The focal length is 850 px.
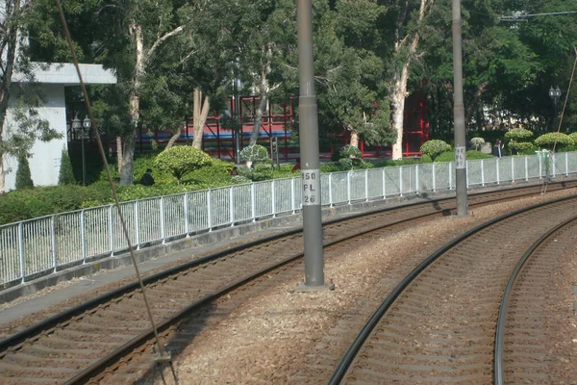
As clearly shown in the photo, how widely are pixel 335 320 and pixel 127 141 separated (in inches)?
1058

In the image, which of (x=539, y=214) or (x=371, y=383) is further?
(x=539, y=214)

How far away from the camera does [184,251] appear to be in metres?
20.8

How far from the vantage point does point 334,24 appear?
1634 inches

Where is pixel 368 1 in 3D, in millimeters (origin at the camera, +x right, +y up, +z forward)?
(4214, 10017, 44531)

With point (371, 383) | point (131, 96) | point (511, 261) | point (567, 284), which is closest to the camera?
point (371, 383)

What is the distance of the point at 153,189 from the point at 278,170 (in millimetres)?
13048

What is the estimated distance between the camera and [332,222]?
978 inches

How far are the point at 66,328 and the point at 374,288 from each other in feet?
17.3

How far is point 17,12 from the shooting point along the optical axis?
2588cm

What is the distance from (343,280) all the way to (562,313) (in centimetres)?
426

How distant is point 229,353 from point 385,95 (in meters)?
45.4

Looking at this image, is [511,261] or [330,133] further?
[330,133]

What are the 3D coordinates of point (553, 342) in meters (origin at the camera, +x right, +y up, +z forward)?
(3.32, -1.87, 10.64)

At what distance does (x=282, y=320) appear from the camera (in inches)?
482

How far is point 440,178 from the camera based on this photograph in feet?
119

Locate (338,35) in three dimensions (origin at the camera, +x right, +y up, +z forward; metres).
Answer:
(2.48, 7.89, 42.56)

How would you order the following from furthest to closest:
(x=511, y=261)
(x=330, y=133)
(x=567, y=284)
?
(x=330, y=133)
(x=511, y=261)
(x=567, y=284)

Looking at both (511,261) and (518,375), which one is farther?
(511,261)

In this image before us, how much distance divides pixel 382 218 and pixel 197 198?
726 cm

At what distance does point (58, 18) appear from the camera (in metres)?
27.7

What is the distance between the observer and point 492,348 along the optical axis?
1029cm

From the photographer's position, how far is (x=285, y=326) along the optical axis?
11852 mm
